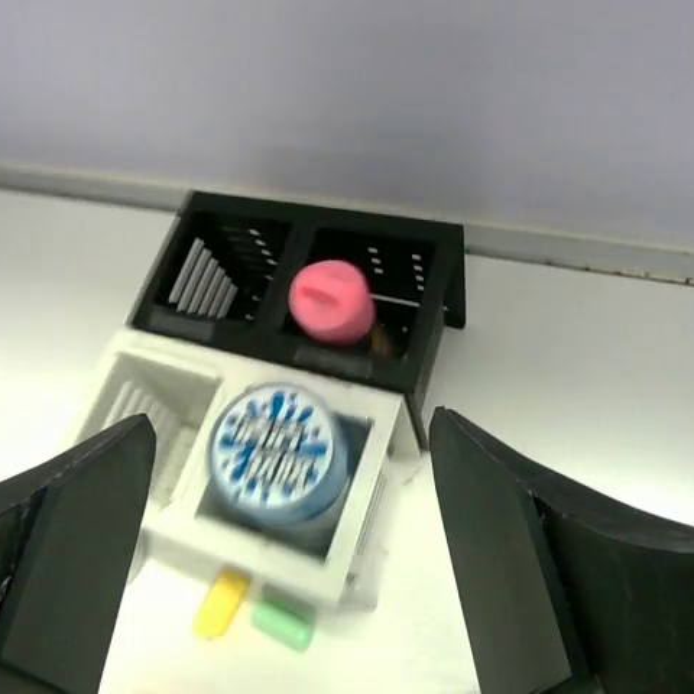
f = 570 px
* **longest extent of the green stub near (273, 618):** 4.2 cm.
* **the yellow stub near (223, 600) depth estimate:** 38.7 cm.
